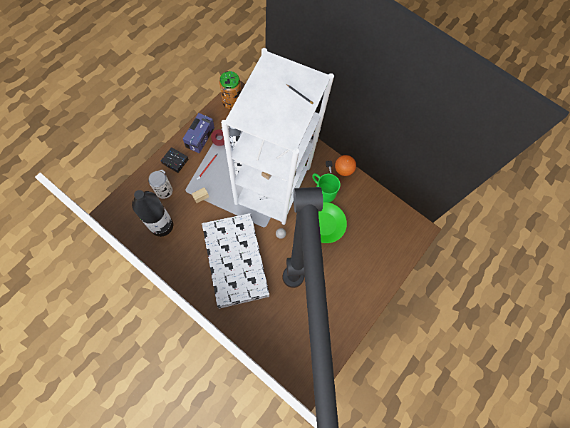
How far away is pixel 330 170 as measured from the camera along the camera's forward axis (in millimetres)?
1676

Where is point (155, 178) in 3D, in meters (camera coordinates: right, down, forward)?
(-0.472, -0.129, 1.492)

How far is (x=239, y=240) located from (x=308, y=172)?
0.41 metres

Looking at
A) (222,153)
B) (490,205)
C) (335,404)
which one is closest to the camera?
(335,404)

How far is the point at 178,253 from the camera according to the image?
152.7 centimetres

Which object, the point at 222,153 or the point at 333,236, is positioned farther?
the point at 222,153

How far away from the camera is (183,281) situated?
1493 mm

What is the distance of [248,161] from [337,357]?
750 mm

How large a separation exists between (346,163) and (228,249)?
1.863ft

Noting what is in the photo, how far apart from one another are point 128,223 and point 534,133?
142.5cm

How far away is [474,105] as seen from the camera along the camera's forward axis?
133.9 centimetres

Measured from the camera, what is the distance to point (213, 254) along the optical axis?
4.844ft

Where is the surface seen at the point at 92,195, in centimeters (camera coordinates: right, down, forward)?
(-107.6, -10.5, 228.3)

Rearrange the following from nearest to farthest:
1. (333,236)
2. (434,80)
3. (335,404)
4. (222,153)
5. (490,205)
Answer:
(335,404) → (434,80) → (333,236) → (222,153) → (490,205)

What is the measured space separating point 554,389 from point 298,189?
1964 millimetres

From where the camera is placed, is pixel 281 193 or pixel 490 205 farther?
pixel 490 205

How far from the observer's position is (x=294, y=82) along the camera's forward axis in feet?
3.67

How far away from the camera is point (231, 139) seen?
162.8cm

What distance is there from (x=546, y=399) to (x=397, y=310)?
0.84 m

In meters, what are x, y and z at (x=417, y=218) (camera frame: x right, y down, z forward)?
(0.527, 0.018, 1.630)

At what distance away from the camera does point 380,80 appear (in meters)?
1.53

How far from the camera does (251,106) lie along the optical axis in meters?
1.08
